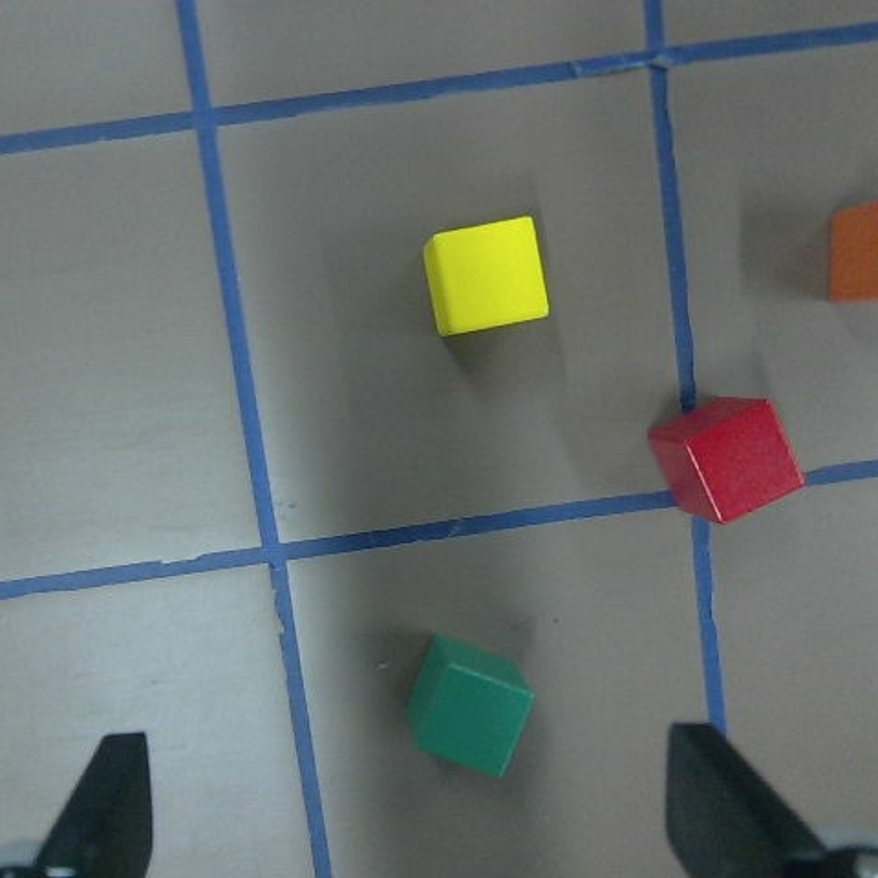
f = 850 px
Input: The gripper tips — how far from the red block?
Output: 34.6 cm
